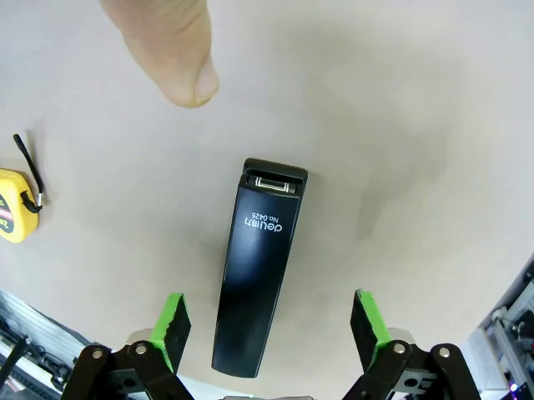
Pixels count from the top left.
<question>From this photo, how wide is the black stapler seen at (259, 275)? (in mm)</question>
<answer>27</answer>
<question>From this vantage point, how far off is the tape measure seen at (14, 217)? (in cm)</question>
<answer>17.0</answer>
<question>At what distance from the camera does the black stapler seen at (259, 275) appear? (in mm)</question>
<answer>133</answer>
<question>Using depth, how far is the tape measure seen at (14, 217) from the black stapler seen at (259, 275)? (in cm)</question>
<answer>19.0</answer>
